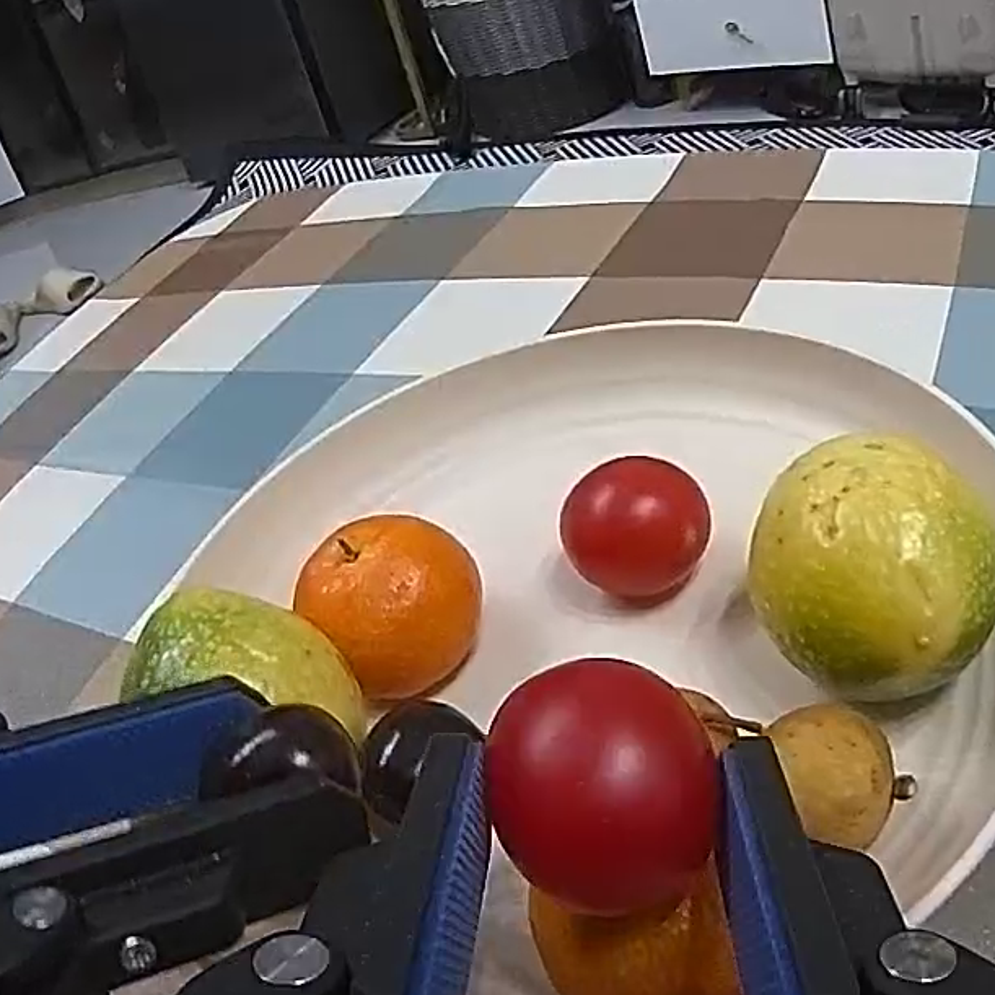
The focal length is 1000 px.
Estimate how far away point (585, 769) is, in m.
0.108
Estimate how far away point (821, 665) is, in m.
0.170
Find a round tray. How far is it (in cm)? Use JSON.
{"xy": [482, 448], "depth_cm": 27.0}
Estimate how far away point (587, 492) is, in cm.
21.4
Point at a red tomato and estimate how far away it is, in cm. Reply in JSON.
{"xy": [600, 764], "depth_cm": 10.8}
